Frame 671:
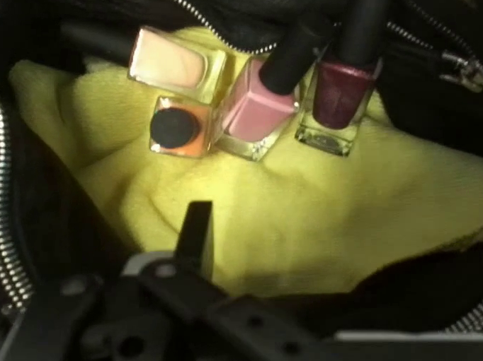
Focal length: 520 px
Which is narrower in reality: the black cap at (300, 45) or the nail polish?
black cap

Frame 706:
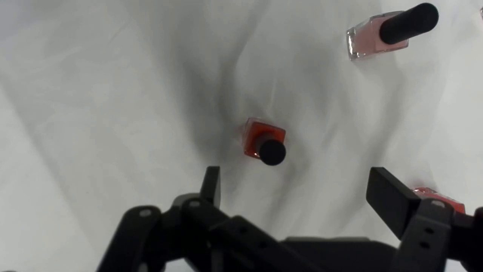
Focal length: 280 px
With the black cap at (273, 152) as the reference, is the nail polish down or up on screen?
up

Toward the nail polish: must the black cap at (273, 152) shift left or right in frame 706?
right

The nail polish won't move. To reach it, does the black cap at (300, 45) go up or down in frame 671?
down

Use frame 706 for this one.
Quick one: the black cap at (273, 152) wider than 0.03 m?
No

